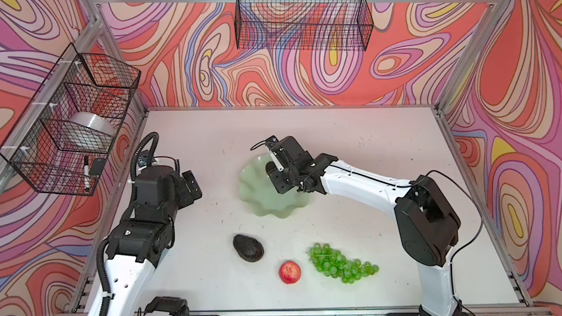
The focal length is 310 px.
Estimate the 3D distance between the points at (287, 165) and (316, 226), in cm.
28.3
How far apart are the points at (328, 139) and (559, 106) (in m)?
0.63
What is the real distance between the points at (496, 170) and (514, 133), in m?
0.14
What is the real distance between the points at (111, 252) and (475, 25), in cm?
118.2
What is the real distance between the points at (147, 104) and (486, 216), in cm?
127.8
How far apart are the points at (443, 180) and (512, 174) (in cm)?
52.3
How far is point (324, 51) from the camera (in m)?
1.10
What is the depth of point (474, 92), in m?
1.09
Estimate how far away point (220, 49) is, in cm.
108.7
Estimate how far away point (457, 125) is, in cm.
119.3
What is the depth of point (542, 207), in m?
0.80
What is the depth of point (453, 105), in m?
1.22
